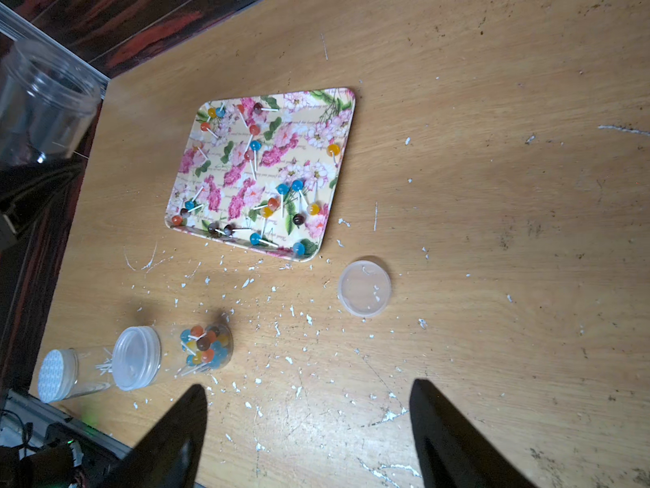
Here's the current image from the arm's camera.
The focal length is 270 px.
Question: how far the flowered tray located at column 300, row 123 from gripper fingers
Report lengths in metres. A rough figure will do.
Answer: 0.35 m

Question: In 3D, how far are the fingertips from the translucent lid located at column 59, row 367, in metres? A rough figure will do.
Answer: 0.37 m

